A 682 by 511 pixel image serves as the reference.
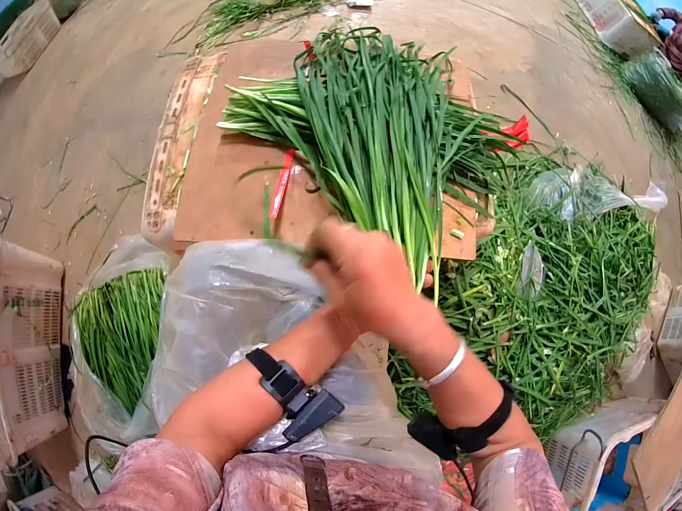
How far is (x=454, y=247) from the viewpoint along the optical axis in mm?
436

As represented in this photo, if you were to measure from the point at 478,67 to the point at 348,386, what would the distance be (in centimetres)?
119.8

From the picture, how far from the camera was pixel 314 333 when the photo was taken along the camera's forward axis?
1.047 feet

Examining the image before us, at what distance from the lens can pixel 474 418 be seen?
0.807 feet

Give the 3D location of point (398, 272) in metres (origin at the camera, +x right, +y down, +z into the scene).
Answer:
(0.047, 0.014, 0.252)

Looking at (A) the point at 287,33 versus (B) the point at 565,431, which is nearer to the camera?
(B) the point at 565,431

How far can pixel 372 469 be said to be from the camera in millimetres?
236

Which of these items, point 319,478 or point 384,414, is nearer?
point 319,478

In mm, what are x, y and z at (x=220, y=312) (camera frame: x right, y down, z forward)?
(-140, 64, 336)

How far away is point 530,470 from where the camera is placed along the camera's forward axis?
0.627ft

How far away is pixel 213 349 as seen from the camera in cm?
32.9

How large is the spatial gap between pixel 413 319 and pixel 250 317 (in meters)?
0.208

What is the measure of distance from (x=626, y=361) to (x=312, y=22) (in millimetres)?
1804

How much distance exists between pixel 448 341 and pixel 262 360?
0.609ft

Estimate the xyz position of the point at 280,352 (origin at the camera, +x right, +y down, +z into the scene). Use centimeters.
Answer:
(-6.5, 9.9, 30.6)

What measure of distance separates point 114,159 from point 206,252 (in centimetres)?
91.6

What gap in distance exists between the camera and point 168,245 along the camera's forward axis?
0.439 metres

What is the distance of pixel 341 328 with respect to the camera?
33.5 centimetres

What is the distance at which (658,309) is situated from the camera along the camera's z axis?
27.91 inches

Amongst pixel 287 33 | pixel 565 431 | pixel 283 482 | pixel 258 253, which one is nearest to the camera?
pixel 283 482

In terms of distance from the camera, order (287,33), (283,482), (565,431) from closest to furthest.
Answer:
(283,482) → (565,431) → (287,33)

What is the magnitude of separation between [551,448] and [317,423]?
0.832 metres

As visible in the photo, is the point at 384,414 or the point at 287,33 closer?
the point at 384,414
